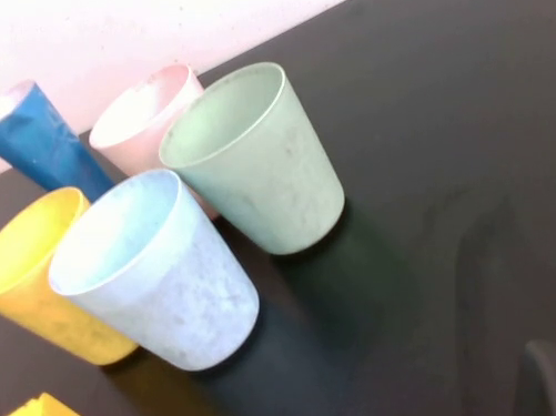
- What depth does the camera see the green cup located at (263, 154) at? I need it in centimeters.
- 29.2 centimetres
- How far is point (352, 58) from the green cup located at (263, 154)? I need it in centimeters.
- 17.6 centimetres
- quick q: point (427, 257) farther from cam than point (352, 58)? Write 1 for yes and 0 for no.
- 0
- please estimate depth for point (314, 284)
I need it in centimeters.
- 31.4 centimetres
